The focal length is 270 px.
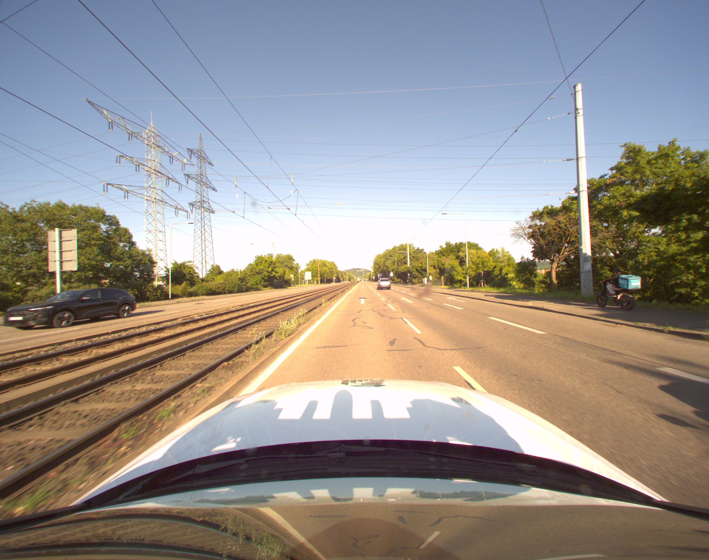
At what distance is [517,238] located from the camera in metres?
18.8

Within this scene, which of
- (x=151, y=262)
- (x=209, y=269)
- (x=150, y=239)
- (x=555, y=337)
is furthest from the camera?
(x=209, y=269)

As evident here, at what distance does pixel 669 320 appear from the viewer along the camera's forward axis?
772 centimetres

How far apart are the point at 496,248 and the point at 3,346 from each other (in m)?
83.7

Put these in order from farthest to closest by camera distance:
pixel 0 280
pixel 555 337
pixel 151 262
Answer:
pixel 151 262 → pixel 0 280 → pixel 555 337

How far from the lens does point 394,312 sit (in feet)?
38.9

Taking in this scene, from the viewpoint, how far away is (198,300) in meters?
29.4

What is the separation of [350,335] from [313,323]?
2452 mm

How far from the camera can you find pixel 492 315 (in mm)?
10505

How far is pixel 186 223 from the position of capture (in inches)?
1169

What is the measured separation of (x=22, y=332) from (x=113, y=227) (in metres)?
28.0

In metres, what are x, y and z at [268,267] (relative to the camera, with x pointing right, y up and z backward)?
(-20.20, 2.37, -58.74)

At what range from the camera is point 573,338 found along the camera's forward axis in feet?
20.8

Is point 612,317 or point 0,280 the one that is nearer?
point 612,317

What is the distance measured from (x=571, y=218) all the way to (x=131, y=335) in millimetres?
25423

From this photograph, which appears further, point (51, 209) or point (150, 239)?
point (150, 239)

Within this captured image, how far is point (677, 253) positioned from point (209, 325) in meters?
20.4

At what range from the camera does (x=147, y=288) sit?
26.6m

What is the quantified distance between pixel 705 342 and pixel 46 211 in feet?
135

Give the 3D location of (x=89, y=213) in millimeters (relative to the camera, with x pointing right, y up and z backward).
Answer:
(-29310, 6918, -28796)

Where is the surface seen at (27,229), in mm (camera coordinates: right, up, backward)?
(-27800, 4067, -22235)

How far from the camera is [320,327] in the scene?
8.52 metres

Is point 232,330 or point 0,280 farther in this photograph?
point 0,280
